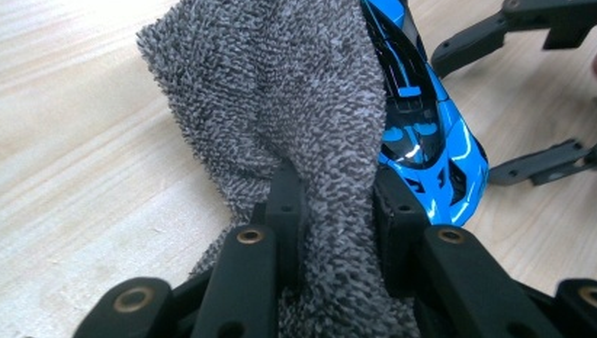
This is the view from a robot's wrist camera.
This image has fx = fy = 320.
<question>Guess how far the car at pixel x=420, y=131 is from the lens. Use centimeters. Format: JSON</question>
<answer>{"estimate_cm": 14}</answer>
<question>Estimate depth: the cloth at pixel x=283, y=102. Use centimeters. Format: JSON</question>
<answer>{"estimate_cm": 10}</answer>
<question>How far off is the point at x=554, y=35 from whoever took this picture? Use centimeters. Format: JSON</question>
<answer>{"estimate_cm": 16}</answer>
